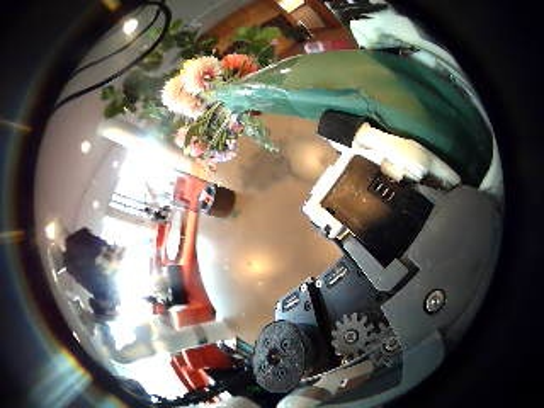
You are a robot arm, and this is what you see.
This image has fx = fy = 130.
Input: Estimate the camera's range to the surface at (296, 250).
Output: About 0.271 m.
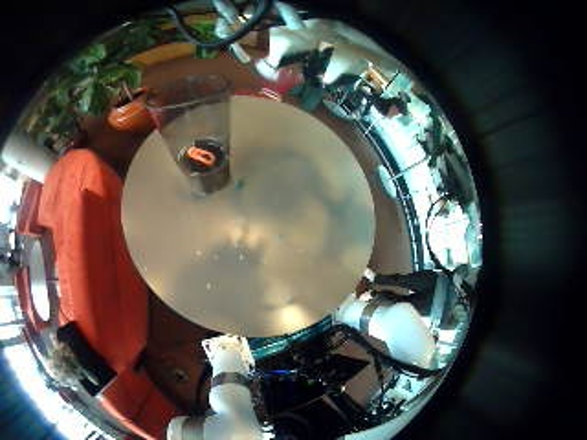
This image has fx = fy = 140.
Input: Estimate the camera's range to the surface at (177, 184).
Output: About 0.345 m.
